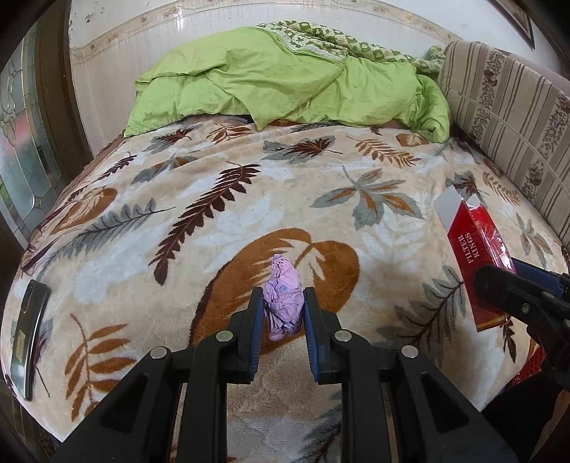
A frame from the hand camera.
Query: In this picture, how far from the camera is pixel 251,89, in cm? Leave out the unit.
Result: 45.5
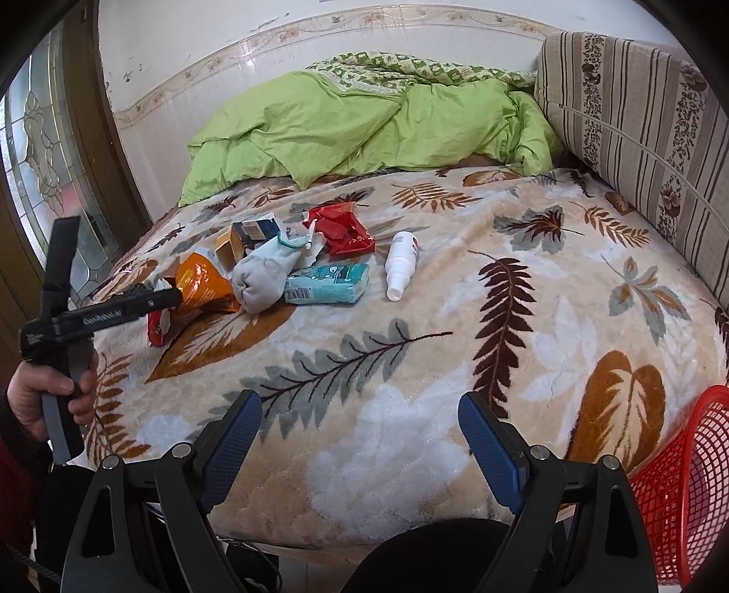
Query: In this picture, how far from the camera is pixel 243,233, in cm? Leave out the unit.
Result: 34.3
